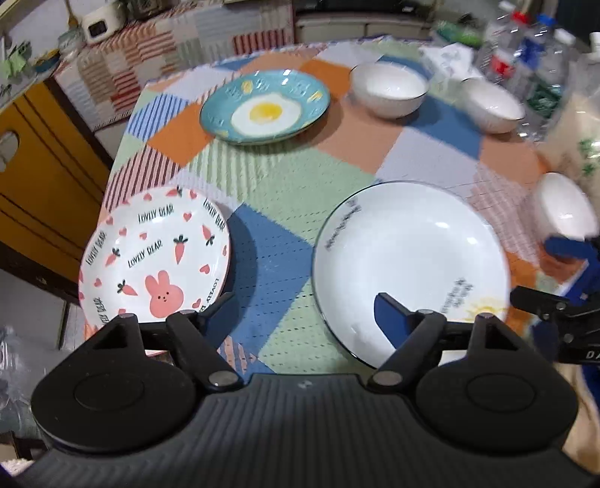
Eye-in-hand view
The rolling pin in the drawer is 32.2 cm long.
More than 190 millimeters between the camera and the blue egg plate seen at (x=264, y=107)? Yes.
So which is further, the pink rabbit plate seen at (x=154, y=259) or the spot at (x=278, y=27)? The spot at (x=278, y=27).
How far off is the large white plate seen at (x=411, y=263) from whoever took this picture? 289 millimeters.
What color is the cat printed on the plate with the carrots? It's a pink rabbit, not a cat.
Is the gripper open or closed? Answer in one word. Open
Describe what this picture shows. A black gripper is held over a table with a patchwork cloth, set with decorated plates and white bowls, with plastic bottles off to one side.
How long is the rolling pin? The rolling pin is 32.2 cm long.
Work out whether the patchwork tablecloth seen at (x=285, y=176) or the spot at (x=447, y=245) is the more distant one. The patchwork tablecloth seen at (x=285, y=176).
